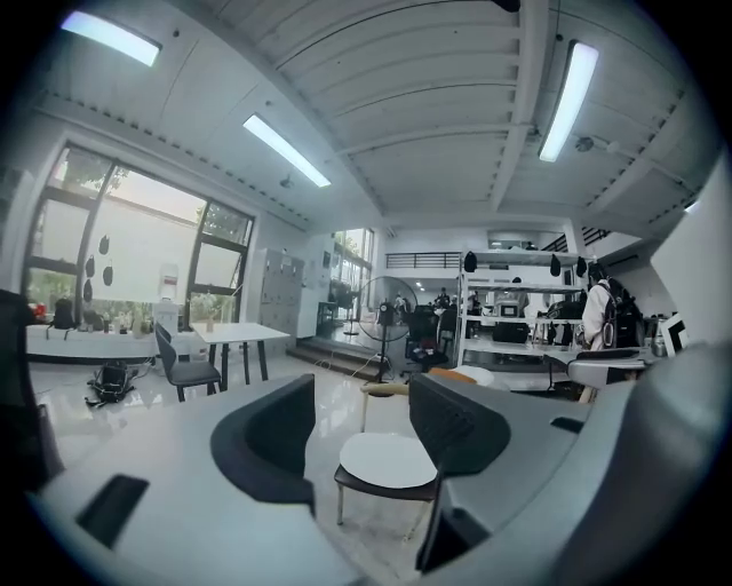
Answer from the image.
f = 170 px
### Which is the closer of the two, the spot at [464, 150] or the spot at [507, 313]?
the spot at [464, 150]

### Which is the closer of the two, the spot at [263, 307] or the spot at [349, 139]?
the spot at [349, 139]

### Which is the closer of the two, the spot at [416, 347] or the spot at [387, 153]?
the spot at [387, 153]

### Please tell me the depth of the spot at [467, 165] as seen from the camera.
~209 centimetres

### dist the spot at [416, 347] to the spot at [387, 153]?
~299 centimetres

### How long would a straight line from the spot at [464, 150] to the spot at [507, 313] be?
~245 centimetres

